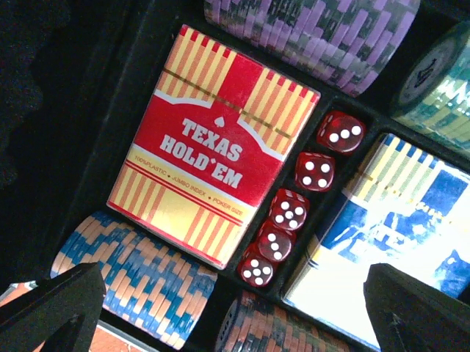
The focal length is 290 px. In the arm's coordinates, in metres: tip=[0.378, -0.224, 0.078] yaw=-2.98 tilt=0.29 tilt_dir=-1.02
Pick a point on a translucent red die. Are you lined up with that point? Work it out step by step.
Translucent red die: pixel (341, 132)
Where the gripper would land: (243, 237)
Gap right in the picture: about 0.042 m
Gap up in the picture: about 0.048 m
Picture right, in the arm's axes = (cos(yaw), sin(yaw)) = (cos(-2.98), sin(-2.98)) = (-0.987, -0.161)
Picture up, in the arm's axes = (-sin(yaw), cos(yaw)) = (0.161, -0.987)
Move = gap right * picture right + gap up * picture up = 0.042 * (-0.987, -0.161) + 0.048 * (0.161, -0.987) = (-0.034, -0.054) m
Goal = tip + move = (0.378, -0.224) + (-0.034, -0.054) = (0.344, -0.278) m
Length of the move = sqrt((-0.034)^2 + (-0.054)^2) = 0.064 m
Lined up (within 0.02 m)? 0.064 >= 0.02, so no
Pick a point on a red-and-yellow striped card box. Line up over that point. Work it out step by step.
Red-and-yellow striped card box: pixel (224, 120)
Where the gripper would land: (243, 237)
Gap right in the picture: about -0.009 m
Gap up in the picture: about 0.053 m
Picture right, in the arm's axes = (cos(yaw), sin(yaw)) = (cos(-2.98), sin(-2.98)) = (-0.987, -0.161)
Picture up, in the arm's axes = (-sin(yaw), cos(yaw)) = (0.161, -0.987)
Move = gap right * picture right + gap up * picture up = -0.009 * (-0.987, -0.161) + 0.053 * (0.161, -0.987) = (0.017, -0.051) m
Goal = tip + move = (0.378, -0.224) + (0.017, -0.051) = (0.395, -0.275) m
Length of the move = sqrt(0.017^2 + (-0.051)^2) = 0.054 m
Lined up before moving (within 0.02 m)? 0.054 >= 0.02, so no
